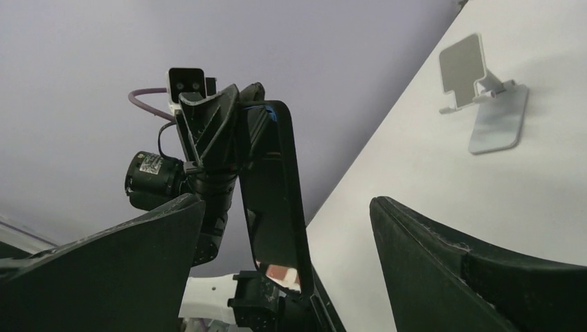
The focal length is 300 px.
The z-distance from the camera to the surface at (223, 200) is 35 cm.
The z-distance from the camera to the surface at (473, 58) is 39 cm.
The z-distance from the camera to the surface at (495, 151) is 41 cm.
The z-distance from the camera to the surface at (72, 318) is 6 cm.
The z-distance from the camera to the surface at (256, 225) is 26 cm.
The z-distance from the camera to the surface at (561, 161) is 33 cm.
